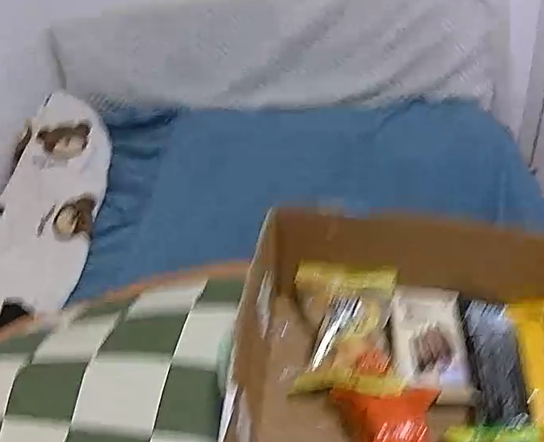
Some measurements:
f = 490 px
From where this photo was taken, how far away is point (58,331)?
1.6 feet
Camera distance of point (94,9)?
5.1 feet
Say the depth of point (422,120).
4.9 feet
What distance separates point (540,30) from point (13,193)?
5.8 feet
Tell me the distance from the viewpoint to point (13,193).
4.0 feet
Give me the range from the camera to point (540,30).
4.9 feet
